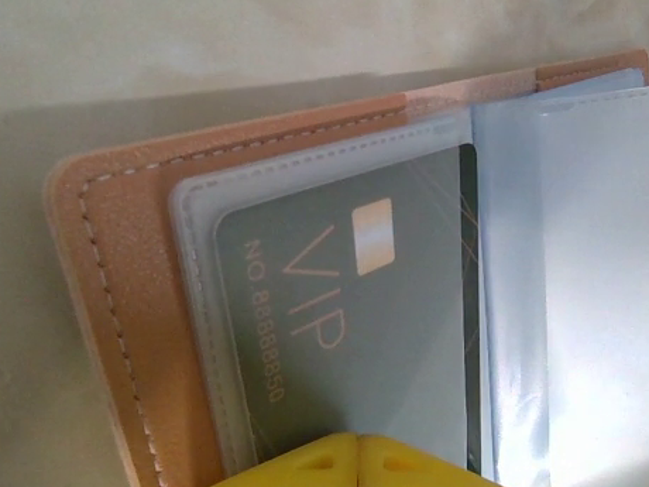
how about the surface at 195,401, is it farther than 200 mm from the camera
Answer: no
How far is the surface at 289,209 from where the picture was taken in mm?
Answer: 79
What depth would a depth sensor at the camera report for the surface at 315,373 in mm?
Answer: 86
